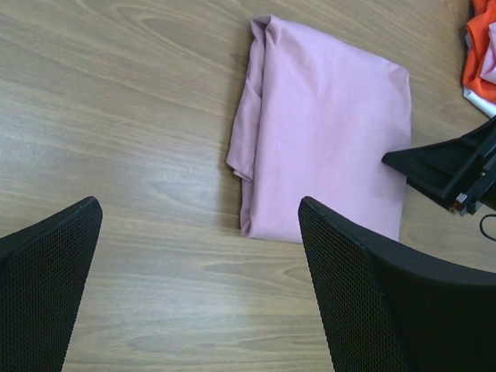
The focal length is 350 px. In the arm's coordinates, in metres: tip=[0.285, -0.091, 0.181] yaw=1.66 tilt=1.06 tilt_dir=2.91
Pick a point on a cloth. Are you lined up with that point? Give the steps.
Cloth: pixel (323, 108)
Where the gripper would land if lowered vertically: (109, 202)
Error right in the picture: about 0.218 m
Error up in the picture: about 0.099 m
Picture right, in the arm's axes = (cos(yaw), sin(yaw)) = (cos(1.66), sin(1.66)) = (-0.089, 0.996)
Picture up, in the arm's axes = (-sin(yaw), cos(yaw)) = (-0.996, -0.089)
Move = error right * picture right + error up * picture up = 0.218 * (-0.089, 0.996) + 0.099 * (-0.996, -0.089) = (-0.118, 0.208) m
Goal = tip + move = (0.285, -0.091) + (-0.118, 0.208) = (0.167, 0.117) m
Distance to move = sqrt((-0.118)^2 + 0.208^2) = 0.239 m
Lined up (within 0.02 m)? 0.239 >= 0.02, so no
